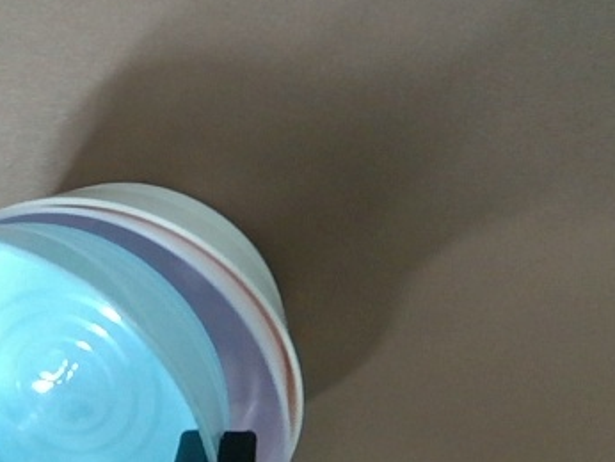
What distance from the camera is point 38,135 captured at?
216mm

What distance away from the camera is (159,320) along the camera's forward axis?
0.514ft

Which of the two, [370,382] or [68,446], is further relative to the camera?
[370,382]

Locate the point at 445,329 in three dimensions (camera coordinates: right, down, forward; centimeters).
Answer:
(4.7, 3.4, 24.0)

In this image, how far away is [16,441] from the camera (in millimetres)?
203

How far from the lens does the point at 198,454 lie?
14.7cm

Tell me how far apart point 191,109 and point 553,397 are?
16.0cm

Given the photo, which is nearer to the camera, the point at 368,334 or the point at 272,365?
the point at 272,365

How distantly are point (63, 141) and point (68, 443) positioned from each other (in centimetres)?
9.4

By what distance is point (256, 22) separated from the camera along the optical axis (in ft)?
0.667

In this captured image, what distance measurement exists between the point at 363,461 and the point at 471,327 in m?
0.068

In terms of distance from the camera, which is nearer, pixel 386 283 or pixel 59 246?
pixel 59 246

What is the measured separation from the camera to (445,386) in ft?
0.816

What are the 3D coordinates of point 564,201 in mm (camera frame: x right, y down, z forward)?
(80, -9, 220)

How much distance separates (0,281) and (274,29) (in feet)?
0.354

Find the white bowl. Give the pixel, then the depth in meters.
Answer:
[208,226], 0.207 meters

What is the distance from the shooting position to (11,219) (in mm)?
190

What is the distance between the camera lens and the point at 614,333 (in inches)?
9.29

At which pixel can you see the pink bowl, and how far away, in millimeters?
(263, 382), 195 millimeters
